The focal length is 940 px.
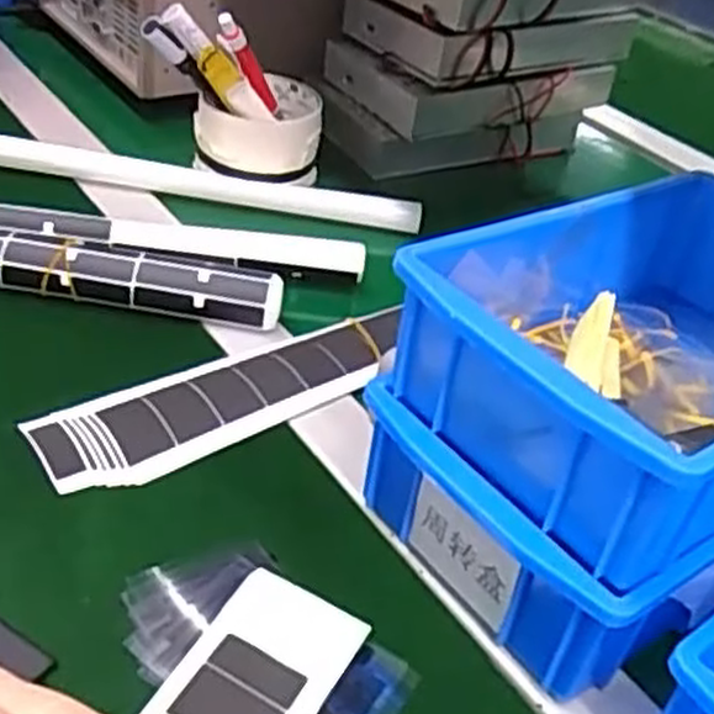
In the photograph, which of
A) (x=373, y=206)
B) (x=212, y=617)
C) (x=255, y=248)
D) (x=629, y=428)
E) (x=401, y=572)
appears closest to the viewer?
(x=629, y=428)

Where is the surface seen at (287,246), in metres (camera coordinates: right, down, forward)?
(-0.042, -0.066, 0.553)

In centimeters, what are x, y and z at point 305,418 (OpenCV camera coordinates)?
(-2.6, 3.0, 46.1)

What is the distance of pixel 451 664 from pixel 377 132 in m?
0.429

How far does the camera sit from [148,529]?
39.1cm

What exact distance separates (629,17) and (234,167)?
33.9cm

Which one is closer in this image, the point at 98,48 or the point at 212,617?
the point at 212,617

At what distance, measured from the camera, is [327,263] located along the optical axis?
0.552m

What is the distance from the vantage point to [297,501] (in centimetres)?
42.0

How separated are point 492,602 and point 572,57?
0.491 metres

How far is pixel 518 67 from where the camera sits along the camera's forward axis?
69.2 centimetres

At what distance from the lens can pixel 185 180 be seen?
0.618 m

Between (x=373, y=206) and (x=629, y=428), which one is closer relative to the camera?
(x=629, y=428)

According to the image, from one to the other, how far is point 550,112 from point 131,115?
1.074 feet

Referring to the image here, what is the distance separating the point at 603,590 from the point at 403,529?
0.103 m

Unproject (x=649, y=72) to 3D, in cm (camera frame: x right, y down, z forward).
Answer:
(29.9, -29.4, 98.0)

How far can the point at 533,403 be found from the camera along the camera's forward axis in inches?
12.40

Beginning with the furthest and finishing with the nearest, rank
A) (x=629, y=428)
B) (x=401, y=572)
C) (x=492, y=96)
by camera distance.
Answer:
(x=492, y=96) → (x=401, y=572) → (x=629, y=428)

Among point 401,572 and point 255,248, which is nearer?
point 401,572

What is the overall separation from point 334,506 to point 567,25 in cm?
45.1

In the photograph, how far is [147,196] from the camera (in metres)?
0.620

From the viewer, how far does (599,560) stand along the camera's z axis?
315 millimetres

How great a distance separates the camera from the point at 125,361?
0.467 metres
